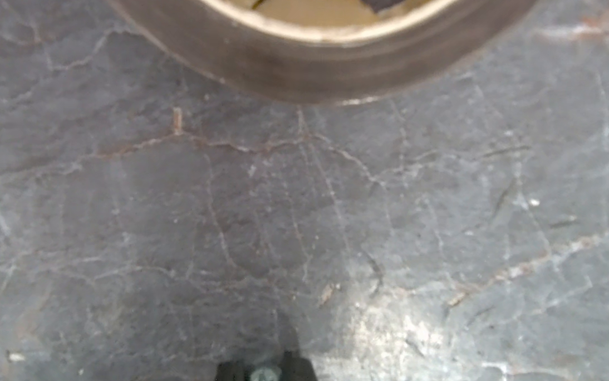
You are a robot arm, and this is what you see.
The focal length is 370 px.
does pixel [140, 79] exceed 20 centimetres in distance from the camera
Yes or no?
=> no
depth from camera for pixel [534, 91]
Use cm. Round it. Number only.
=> 9
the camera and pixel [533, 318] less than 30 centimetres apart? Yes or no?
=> yes
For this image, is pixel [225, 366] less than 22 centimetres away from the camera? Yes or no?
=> yes
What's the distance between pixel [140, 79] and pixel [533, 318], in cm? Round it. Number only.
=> 11
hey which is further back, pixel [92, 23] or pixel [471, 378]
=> pixel [471, 378]
